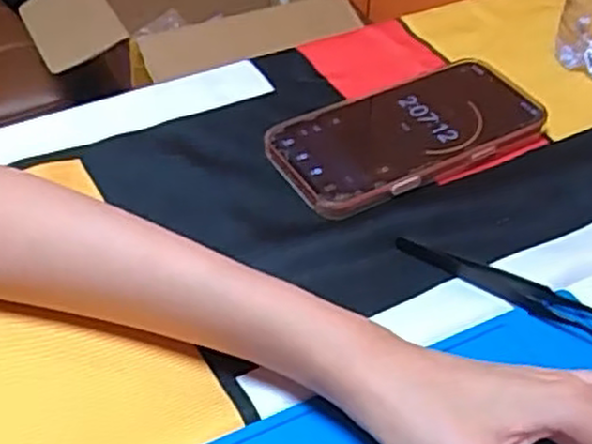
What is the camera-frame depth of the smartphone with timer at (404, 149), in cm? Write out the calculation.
Opposite edges: (286, 181), (526, 94)
True size across the view ~ 15.5 cm
Size in the image = sqrt((526 - 286)**2 + (181 - 94)**2) = 255 px
Focal length ~ 730 px
Distance from the camera = focal length * true size / size in the image = 730 * 15.5 / 255 = 44.4 cm
